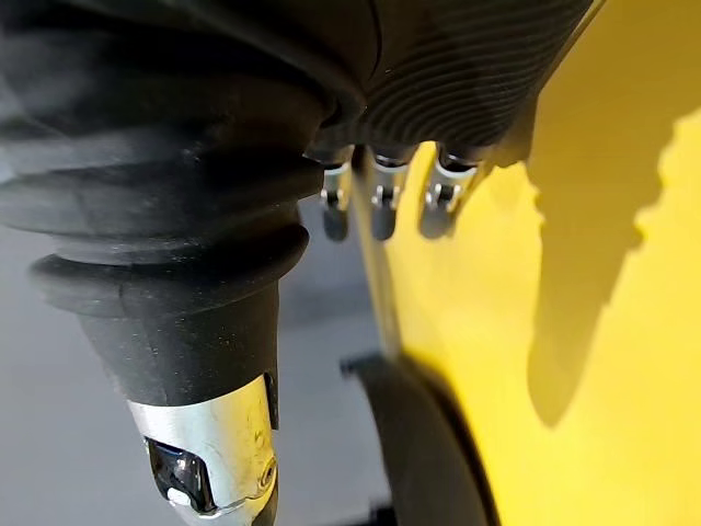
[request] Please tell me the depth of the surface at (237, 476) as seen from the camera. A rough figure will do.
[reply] Maybe 9 cm.
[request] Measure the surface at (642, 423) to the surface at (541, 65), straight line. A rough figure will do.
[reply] Approximately 11 cm.
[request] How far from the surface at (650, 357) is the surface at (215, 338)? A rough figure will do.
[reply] Best guess: 12 cm.
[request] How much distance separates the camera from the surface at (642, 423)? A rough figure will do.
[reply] The camera is 10 cm from the surface at (642, 423).
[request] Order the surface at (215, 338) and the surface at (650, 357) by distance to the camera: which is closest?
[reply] The nearer one is the surface at (215, 338).
